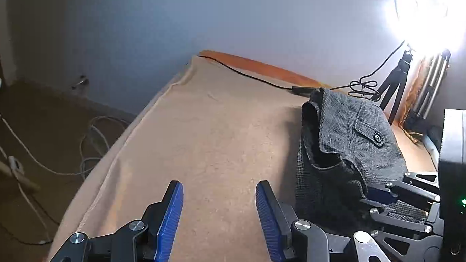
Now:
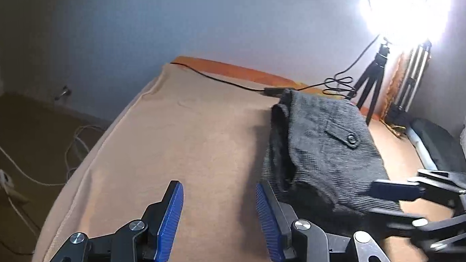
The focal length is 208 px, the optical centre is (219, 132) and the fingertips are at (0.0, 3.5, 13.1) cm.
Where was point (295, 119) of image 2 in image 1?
[325, 115]
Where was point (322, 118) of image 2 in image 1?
[350, 117]
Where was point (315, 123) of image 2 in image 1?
[344, 121]
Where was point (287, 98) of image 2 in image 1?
[316, 96]
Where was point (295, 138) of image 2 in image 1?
[325, 134]
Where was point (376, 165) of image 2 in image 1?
[399, 165]
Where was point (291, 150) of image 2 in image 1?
[321, 146]
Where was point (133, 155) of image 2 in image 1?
[162, 147]
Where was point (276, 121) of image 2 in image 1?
[307, 119]
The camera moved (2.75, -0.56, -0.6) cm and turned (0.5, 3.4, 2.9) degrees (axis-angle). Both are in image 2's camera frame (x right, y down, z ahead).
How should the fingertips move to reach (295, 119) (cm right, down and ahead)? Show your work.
Match in image 1: (325, 115)
Lens distortion: too large to triangulate
Depth ≈ 28.3 cm
Right of the camera ≈ 10.8 cm
Down from the camera ≈ -1.9 cm
Offset = (right, down, depth) − fingertips = (10.8, -1.9, 28.3) − (0.0, 3.5, 13.1) = (10.8, -5.4, 15.2) cm
Between the fingers? no
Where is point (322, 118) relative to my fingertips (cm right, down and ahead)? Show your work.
Match in image 1: (350, 117)
Lens distortion: too large to triangulate
Depth ≈ 29.4 cm
Right of the camera ≈ 15.9 cm
Down from the camera ≈ -2.1 cm
Offset = (right, down, depth) − fingertips = (15.9, -2.1, 29.4) − (0.0, 3.5, 13.1) = (15.9, -5.6, 16.3) cm
Between the fingers? no
